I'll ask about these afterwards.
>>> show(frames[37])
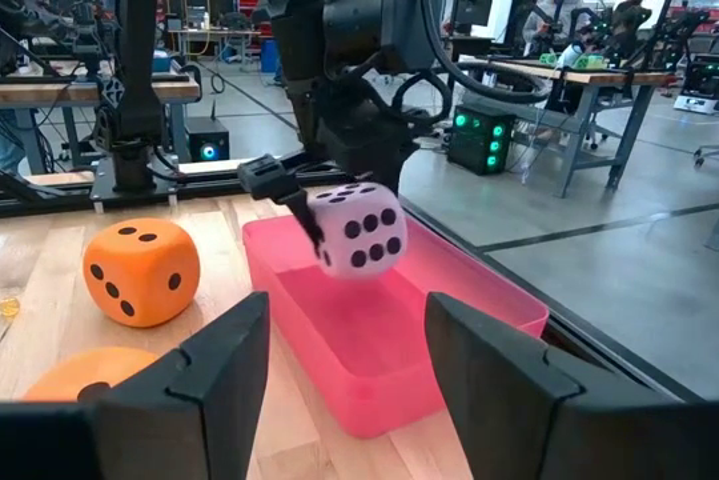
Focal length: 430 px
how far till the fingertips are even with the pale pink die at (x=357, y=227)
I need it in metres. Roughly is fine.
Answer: 0.26
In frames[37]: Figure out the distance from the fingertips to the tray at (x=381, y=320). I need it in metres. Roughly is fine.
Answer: 0.33
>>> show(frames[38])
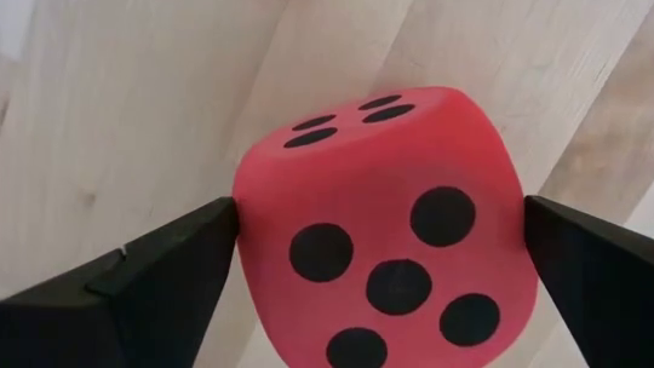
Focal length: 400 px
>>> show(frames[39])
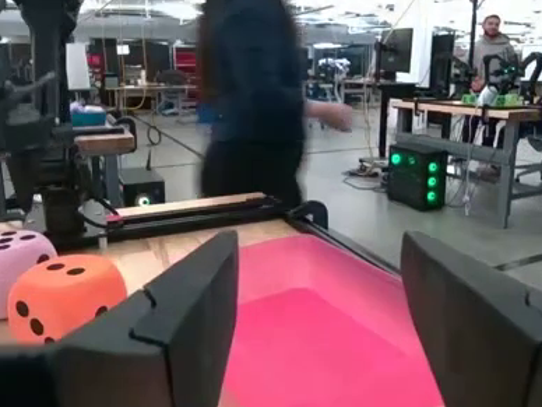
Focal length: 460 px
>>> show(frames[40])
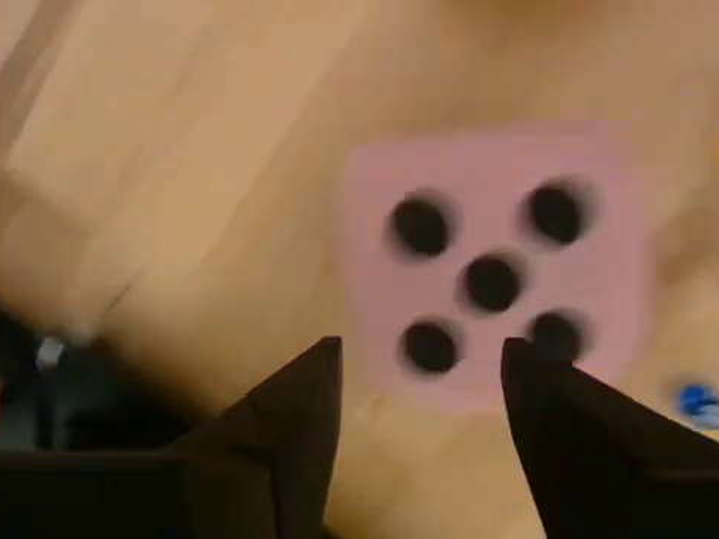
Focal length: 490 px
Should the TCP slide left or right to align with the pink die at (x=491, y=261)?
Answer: right
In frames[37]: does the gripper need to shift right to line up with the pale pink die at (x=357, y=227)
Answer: yes
